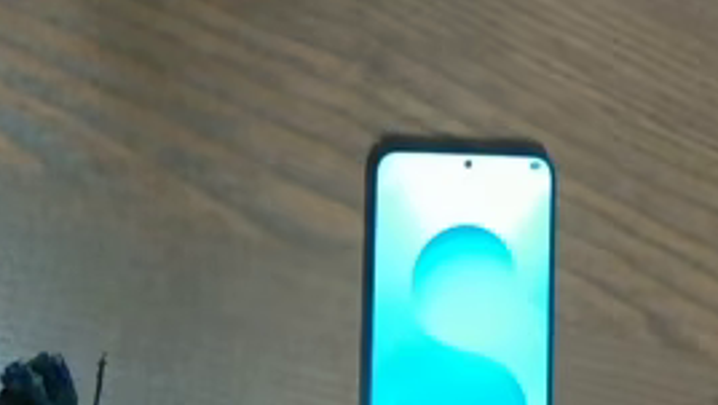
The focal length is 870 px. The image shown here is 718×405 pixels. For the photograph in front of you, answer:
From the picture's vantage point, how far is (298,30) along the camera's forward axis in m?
0.309

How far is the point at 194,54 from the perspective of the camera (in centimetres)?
29.8

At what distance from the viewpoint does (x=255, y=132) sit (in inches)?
12.03

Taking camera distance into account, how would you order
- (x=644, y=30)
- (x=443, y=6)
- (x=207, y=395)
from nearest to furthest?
(x=207, y=395)
(x=443, y=6)
(x=644, y=30)

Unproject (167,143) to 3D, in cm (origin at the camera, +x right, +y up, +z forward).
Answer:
(-6.3, 2.0, 29.6)

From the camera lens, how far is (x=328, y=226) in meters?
0.315

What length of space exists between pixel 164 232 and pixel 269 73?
6.4 cm

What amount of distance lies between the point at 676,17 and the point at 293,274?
0.199m

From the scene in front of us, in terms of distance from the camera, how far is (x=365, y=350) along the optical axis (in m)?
0.317

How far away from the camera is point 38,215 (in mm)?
284

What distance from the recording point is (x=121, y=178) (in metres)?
0.292

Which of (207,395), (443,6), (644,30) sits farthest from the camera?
(644,30)

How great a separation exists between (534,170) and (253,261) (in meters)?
0.112

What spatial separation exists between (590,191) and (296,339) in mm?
133

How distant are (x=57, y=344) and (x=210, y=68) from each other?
100mm

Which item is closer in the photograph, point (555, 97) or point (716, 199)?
point (555, 97)

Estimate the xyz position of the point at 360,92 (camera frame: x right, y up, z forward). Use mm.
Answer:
(1, 40, 317)

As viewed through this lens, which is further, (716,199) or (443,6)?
(716,199)

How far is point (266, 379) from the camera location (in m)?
0.309

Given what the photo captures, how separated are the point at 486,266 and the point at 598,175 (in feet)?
0.219

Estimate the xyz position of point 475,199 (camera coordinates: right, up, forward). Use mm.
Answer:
(44, 1, 324)

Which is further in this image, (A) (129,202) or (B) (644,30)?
(B) (644,30)

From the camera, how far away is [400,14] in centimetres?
32.2
